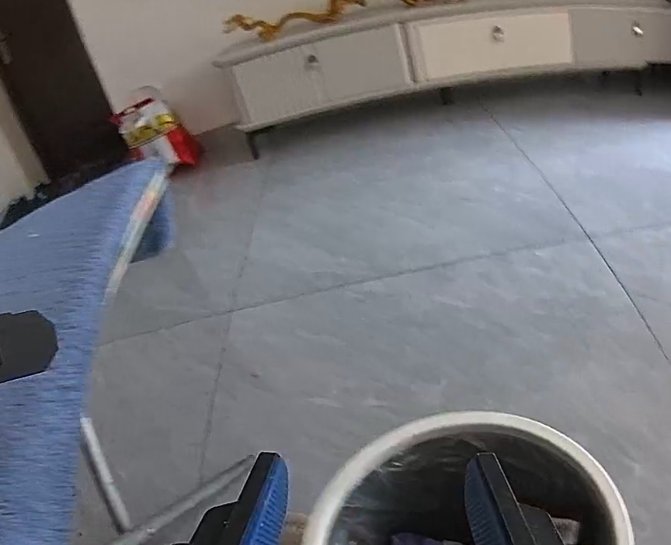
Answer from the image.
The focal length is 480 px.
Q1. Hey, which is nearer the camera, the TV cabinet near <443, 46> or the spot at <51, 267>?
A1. The spot at <51, 267>, it seems.

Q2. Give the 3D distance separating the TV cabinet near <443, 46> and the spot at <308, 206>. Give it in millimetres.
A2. Approximately 754 mm.

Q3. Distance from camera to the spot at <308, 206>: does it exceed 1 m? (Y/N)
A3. Y

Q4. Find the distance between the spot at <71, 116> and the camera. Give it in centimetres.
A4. Looks like 243.7 cm.

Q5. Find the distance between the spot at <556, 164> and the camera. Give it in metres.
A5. The camera is 1.187 m from the spot at <556, 164>.

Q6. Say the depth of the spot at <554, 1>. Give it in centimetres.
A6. Around 135.8 cm.

